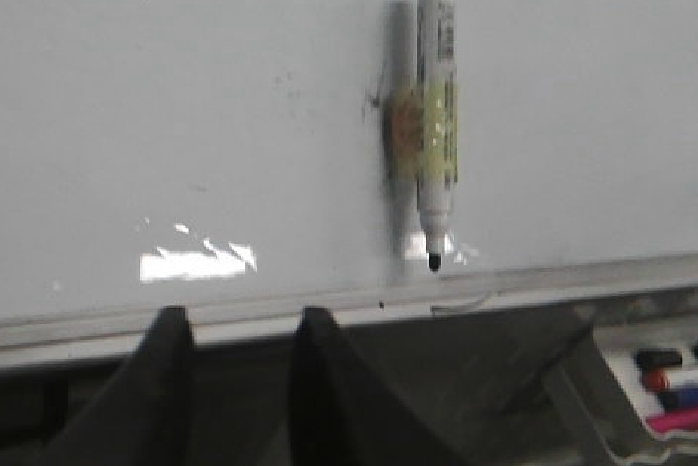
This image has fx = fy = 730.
Would rotating the camera to the right push the whiteboard at (83, 62) further from the centre of view? yes
Someone directly in front of the camera, looking back at it, wants to face the whiteboard at (83, 62). Should they turn right or left? right
